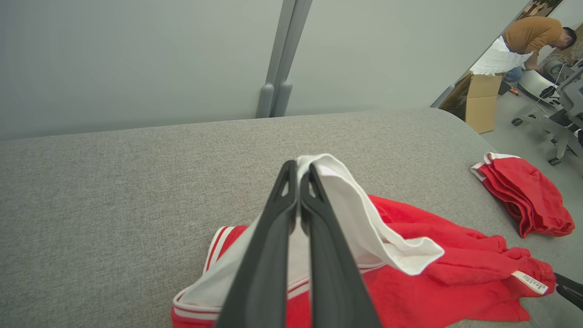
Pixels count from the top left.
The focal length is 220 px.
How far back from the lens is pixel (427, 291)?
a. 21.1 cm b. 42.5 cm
a
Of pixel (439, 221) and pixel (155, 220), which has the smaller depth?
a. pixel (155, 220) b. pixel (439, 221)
a
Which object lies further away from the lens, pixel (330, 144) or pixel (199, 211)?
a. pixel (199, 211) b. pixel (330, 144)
b
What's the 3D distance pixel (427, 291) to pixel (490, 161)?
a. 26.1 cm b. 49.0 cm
a
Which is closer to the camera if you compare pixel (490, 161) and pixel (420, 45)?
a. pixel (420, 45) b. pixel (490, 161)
b
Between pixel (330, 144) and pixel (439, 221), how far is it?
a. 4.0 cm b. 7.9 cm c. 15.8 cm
c
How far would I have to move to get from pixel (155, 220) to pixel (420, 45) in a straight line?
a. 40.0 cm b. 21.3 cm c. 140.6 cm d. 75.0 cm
d
